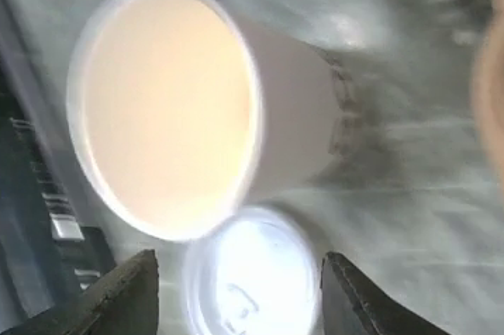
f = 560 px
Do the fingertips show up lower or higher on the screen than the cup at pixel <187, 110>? lower
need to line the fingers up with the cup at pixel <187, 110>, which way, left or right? left
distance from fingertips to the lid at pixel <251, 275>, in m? 0.171 m
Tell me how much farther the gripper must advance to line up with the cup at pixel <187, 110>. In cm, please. 8.6 cm
